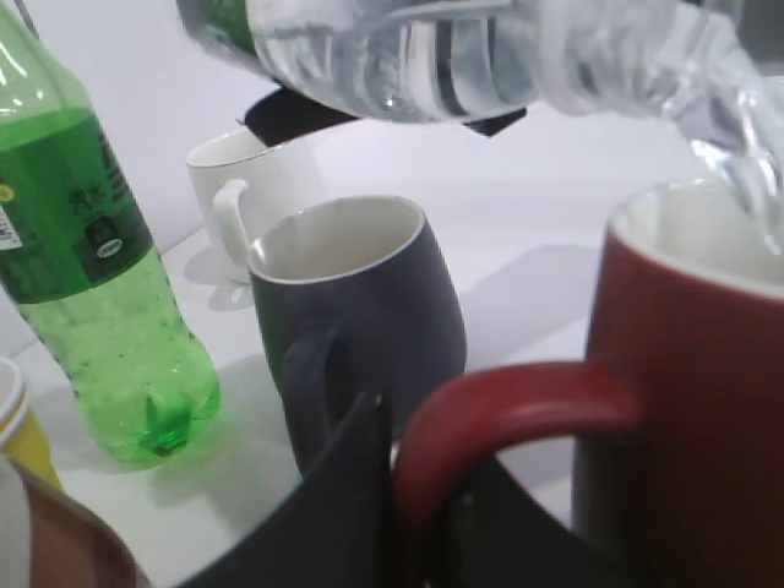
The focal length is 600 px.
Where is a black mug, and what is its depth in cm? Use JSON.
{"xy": [358, 306], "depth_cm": 22.4}
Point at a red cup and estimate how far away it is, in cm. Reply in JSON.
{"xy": [670, 404], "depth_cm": 8.1}
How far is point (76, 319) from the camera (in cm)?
24.4
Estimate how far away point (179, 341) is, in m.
0.279
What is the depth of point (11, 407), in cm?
19.8
